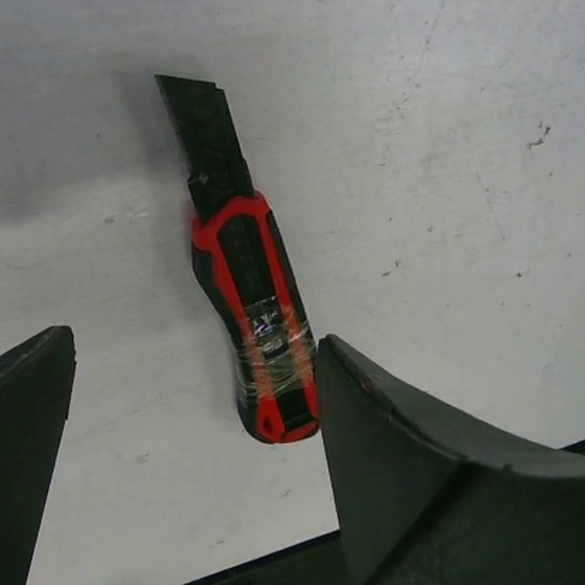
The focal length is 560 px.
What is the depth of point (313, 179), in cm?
20.3
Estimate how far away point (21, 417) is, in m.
0.110
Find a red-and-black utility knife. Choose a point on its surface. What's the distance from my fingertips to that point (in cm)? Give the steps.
Where the fingertips would meet: at (192, 343), depth ≈ 14.9 cm
Red-and-black utility knife: at (240, 262), depth ≈ 19.3 cm
Ahead = object depth - fingertip depth = 19.3 - 14.9 = 4.4 cm
Right of the fingertips ≈ 1.5 cm
Down from the fingertips ≈ -2.3 cm
Distance = sqrt(ahead^2 + right^2 + down^2) = sqrt(4.4^2 + 1.5^2 + (-2.3)^2) = 5.2 cm
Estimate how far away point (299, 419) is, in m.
0.256
